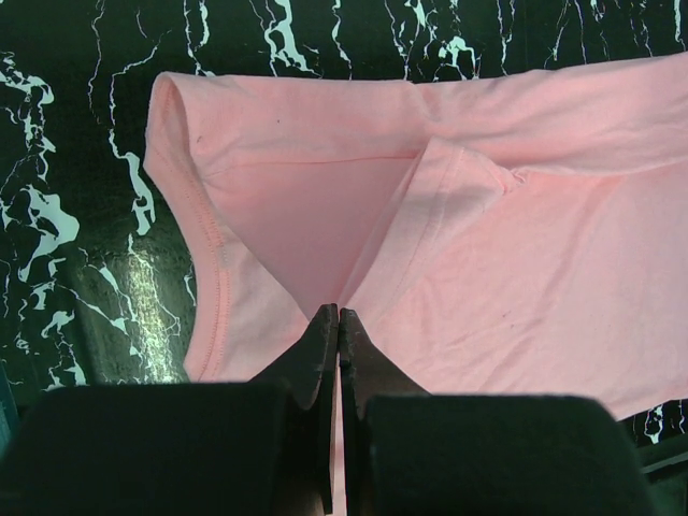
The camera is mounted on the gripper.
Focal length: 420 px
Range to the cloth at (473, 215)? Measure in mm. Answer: 305
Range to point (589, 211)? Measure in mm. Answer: 365
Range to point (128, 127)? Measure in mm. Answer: 262
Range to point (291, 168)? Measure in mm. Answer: 286
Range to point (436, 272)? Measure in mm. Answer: 332
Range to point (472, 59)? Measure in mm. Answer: 321
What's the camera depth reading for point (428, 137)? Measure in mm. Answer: 307
